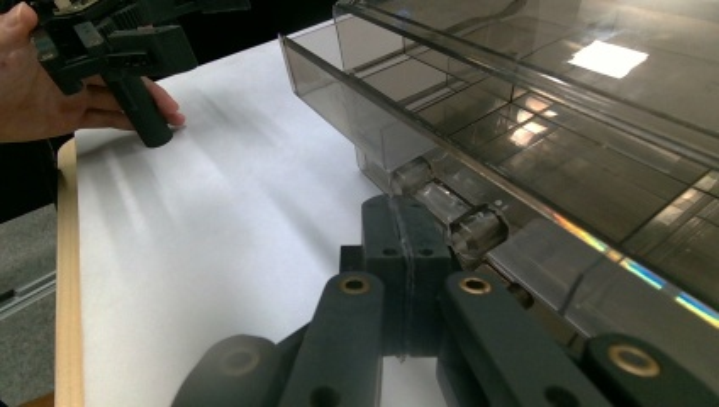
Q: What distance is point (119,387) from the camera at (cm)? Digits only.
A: 16.5
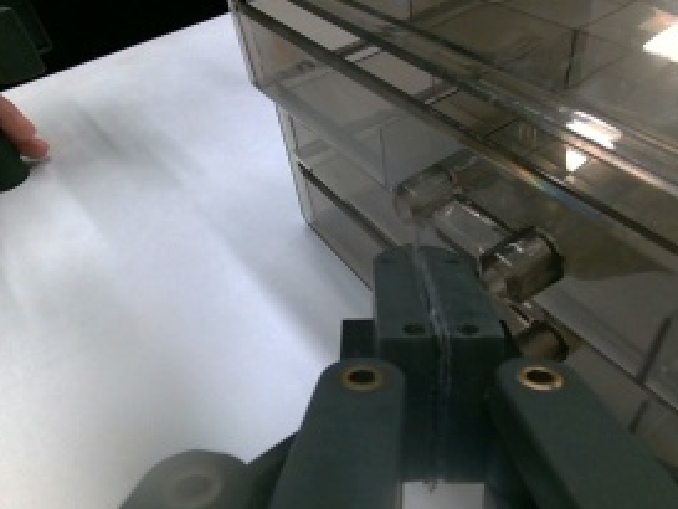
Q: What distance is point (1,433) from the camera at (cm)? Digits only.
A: 19.0
